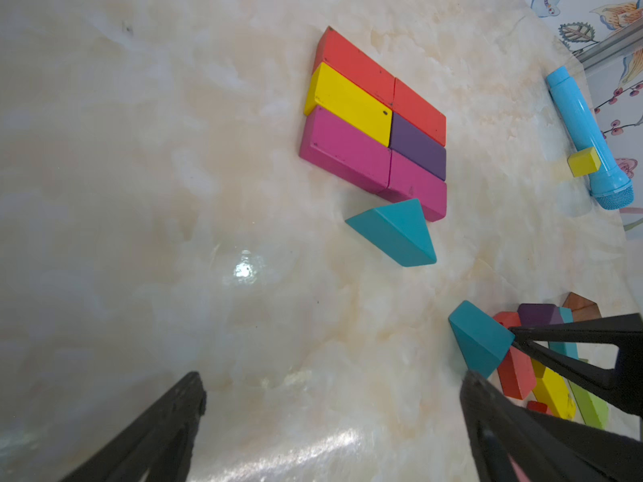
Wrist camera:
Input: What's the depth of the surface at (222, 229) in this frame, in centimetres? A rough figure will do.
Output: About 13 centimetres.
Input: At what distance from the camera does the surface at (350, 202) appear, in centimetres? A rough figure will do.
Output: I'd say 18 centimetres.
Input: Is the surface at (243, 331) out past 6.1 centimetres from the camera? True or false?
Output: true
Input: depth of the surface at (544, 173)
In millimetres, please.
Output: It's roughly 350 millimetres from the lens.
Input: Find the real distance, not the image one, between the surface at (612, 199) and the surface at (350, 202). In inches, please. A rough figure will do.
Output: Just about 20 inches.
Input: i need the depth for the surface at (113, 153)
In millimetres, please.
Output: Around 118 millimetres.
